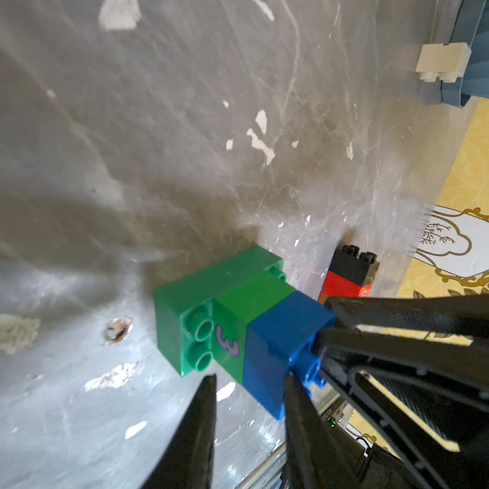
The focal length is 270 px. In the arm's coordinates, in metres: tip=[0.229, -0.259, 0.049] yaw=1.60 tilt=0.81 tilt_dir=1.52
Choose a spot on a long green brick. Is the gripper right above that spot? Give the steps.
Long green brick: at (191, 304)
Where the gripper would land: (195, 342)
Offset right in the picture ≈ 0.003 m
Offset up in the picture ≈ 0.015 m
Picture right, in the arm's axes = (cos(yaw), sin(yaw)) = (cos(1.60), sin(1.60)) = (-0.029, 1.000)
Picture up, in the arm's axes = (-sin(yaw), cos(yaw)) = (-1.000, -0.029)
Move = offset right × picture right + offset up × picture up = 0.003 × (-0.029, 1.000) + 0.015 × (-1.000, -0.029) = (-0.015, 0.003) m
Goal = tip + move = (0.229, -0.259) + (-0.015, 0.003) = (0.214, -0.256) m
Distance to move = √((-0.015)² + 0.003²) = 0.015 m
Lined up (within 0.02 m)? 0.015 < 0.02, so yes
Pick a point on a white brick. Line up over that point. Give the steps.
White brick: at (442, 62)
Where the gripper would land: (195, 342)
Offset right in the picture ≈ 0.265 m
Offset up in the picture ≈ 0.095 m
Picture right, in the arm's axes = (cos(yaw), sin(yaw)) = (cos(1.60), sin(1.60)) = (-0.029, 1.000)
Picture up, in the arm's axes = (-sin(yaw), cos(yaw)) = (-1.000, -0.029)
Move = offset right × picture right + offset up × picture up = 0.265 × (-0.029, 1.000) + 0.095 × (-1.000, -0.029) = (-0.103, 0.262) m
Goal = tip + move = (0.229, -0.259) + (-0.103, 0.262) = (0.126, 0.003) m
Distance to move = √((-0.103)² + 0.262²) = 0.282 m
Lined up before moving (within 0.02 m)? 0.282 ≥ 0.02, so no
